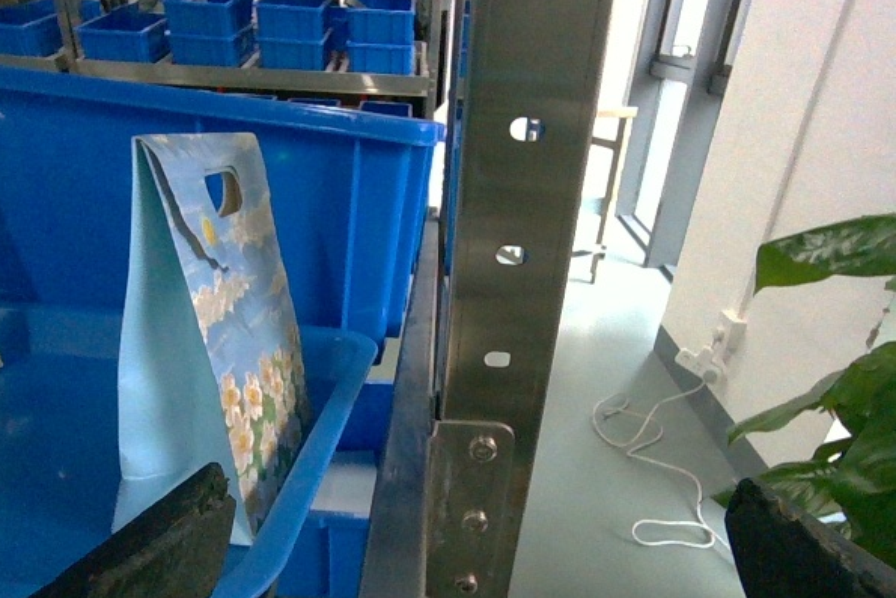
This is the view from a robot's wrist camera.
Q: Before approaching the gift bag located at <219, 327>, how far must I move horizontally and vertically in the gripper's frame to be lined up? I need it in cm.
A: left: 9.1 centimetres, down: 3.8 centimetres
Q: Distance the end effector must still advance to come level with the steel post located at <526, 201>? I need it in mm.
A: around 156 millimetres
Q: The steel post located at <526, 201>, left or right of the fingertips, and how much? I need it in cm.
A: right: 2.6 centimetres
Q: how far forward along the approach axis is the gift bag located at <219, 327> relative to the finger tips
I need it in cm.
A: around 12.6 centimetres
